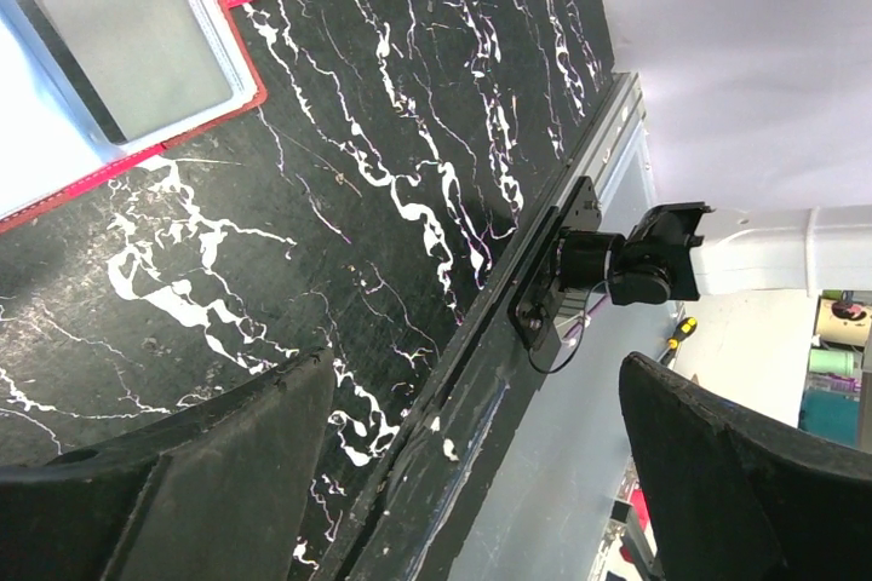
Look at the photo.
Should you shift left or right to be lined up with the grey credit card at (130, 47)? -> Left.
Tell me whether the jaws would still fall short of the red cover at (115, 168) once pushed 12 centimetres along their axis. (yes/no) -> No.
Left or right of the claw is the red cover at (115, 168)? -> Left.
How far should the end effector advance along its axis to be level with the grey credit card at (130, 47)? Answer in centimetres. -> About 11.5 centimetres.
